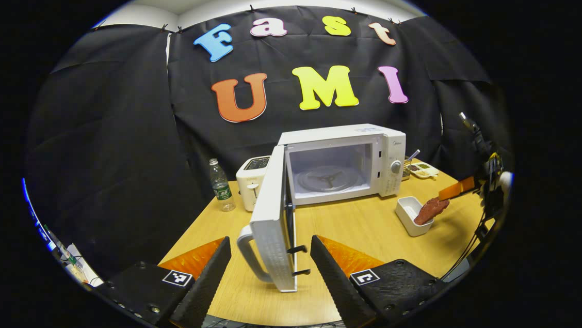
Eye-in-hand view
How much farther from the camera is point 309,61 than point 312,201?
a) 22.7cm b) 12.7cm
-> a) 22.7cm
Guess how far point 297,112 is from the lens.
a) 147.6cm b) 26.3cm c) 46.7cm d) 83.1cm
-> d) 83.1cm
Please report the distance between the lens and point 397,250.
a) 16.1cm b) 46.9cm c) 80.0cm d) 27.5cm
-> d) 27.5cm
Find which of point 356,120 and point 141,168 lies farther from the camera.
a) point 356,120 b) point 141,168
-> a) point 356,120
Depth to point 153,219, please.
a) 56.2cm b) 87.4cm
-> a) 56.2cm
